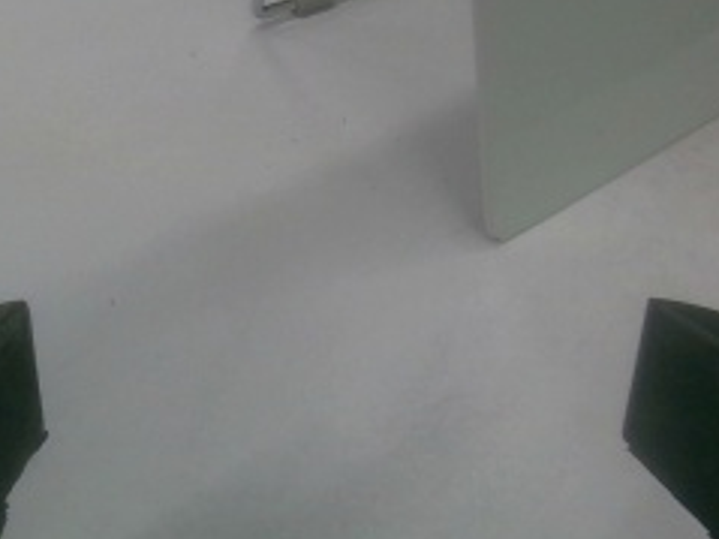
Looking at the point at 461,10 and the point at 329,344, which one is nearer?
the point at 329,344

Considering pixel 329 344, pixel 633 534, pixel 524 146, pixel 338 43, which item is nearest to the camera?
pixel 633 534

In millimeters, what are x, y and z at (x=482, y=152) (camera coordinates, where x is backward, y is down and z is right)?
(-177, -30, 31)

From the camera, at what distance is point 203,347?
156mm

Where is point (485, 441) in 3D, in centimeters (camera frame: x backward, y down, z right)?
(-14.9, 3.8, 2.7)

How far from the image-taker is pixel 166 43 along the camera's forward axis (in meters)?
0.258

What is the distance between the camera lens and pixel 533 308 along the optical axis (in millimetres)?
177

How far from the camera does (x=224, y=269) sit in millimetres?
176

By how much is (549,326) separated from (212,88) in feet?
0.479

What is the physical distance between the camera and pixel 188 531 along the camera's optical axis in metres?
0.126

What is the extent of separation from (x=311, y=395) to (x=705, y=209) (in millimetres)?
139

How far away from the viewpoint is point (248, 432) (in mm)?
142

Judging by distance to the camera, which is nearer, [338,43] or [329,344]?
[329,344]

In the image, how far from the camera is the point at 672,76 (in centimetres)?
22.1

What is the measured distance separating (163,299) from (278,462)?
55 millimetres

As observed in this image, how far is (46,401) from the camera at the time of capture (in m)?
0.141

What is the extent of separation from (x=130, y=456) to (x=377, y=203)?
105 mm

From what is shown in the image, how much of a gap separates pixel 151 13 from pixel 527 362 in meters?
0.216

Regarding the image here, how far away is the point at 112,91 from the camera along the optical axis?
231mm

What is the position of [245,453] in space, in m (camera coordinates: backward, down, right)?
(-0.139, 0.040, -0.025)

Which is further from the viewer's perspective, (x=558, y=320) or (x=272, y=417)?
(x=558, y=320)

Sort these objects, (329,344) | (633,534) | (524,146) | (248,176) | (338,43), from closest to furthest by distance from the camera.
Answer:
1. (633,534)
2. (329,344)
3. (524,146)
4. (248,176)
5. (338,43)

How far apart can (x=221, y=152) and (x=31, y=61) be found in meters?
0.096
